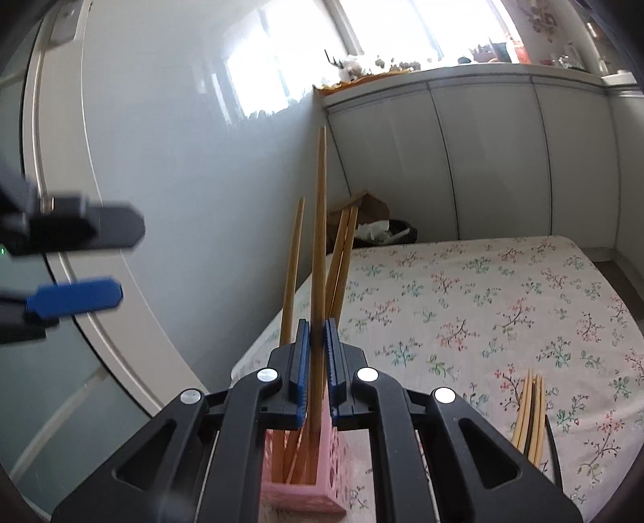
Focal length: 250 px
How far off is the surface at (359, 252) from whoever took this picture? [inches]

Estimated at 21.5 inches.

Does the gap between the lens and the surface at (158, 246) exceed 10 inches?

Yes

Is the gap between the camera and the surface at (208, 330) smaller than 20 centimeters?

No

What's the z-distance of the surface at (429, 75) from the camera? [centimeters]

56.2 centimeters.

